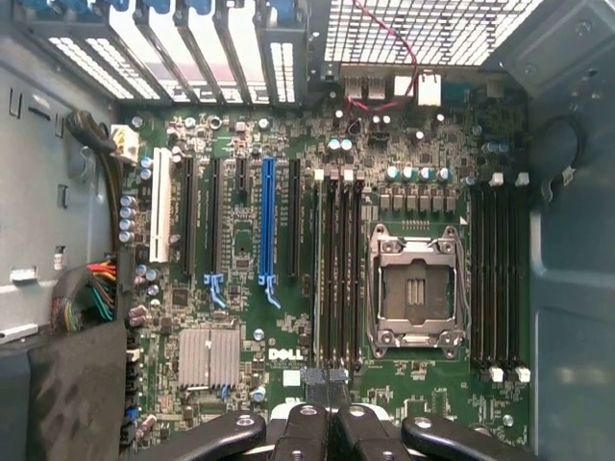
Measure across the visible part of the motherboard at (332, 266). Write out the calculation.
Real size ~ 30.7 cm
Endpoints: (136, 271), (527, 263)
Apparent size = sqrt((527 - 136)**2 + (271 - 263)**2) = 391 px
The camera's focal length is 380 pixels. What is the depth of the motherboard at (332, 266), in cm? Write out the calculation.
Distance from the camera = focal length * real size / apparent size = 380 * 30.7 / 391 = 29.8 cm
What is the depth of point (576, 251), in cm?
25.7
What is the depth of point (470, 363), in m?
0.296
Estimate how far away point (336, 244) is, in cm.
29.7
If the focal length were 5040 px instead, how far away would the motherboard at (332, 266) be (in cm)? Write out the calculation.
Distance from the camera = focal length * real size / apparent size = 5040 * 30.7 / 391 = 395.7 cm
